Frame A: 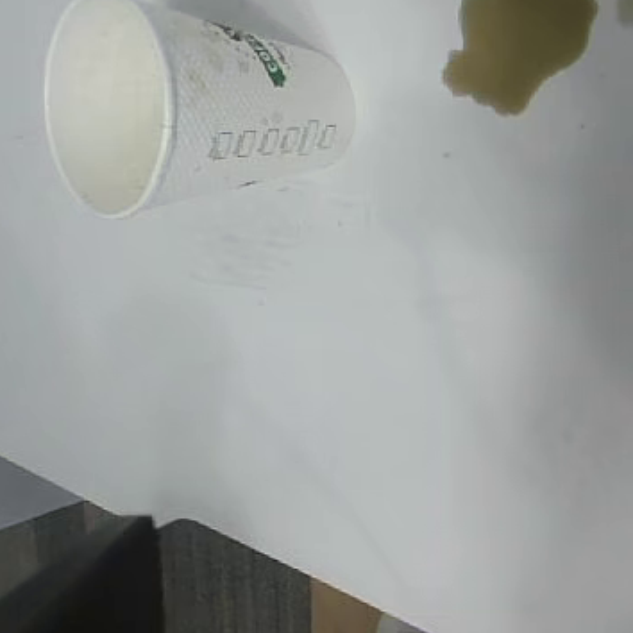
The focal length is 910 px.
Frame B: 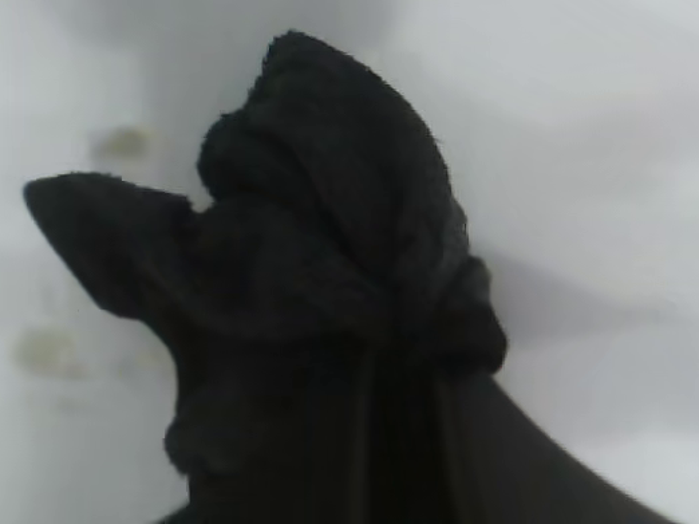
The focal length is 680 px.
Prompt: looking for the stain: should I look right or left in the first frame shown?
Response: right

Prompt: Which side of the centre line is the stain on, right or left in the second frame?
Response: left

